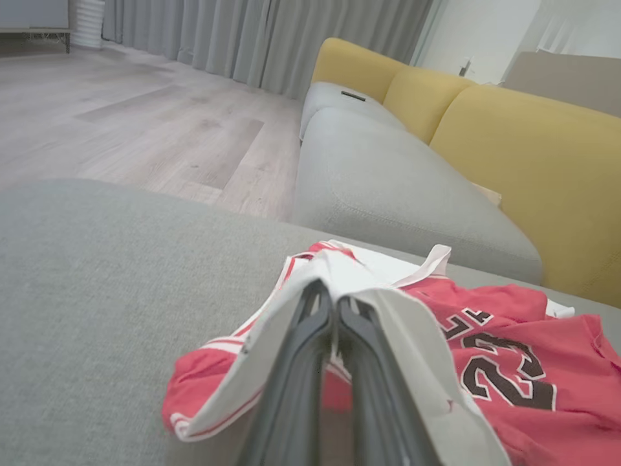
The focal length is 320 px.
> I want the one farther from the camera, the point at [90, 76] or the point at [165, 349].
Between the point at [90, 76] and the point at [165, 349], the one lying at greater depth is the point at [90, 76].
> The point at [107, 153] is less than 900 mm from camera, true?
no
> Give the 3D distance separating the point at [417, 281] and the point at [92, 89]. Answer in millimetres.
Going straight from the point at [417, 281] to the point at [92, 89] covers 2154 mm.
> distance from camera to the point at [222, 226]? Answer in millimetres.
From the viewpoint of this photo, the point at [222, 226] is 358 mm away.
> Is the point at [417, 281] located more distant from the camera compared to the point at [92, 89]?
no
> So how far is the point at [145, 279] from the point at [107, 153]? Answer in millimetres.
distance from the point at [145, 279] to the point at [107, 153] is roughly 1200 mm
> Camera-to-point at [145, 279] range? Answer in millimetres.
The point at [145, 279] appears at a camera distance of 255 mm.
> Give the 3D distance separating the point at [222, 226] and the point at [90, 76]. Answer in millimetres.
The 3D distance between the point at [222, 226] and the point at [90, 76] comes to 2277 mm.
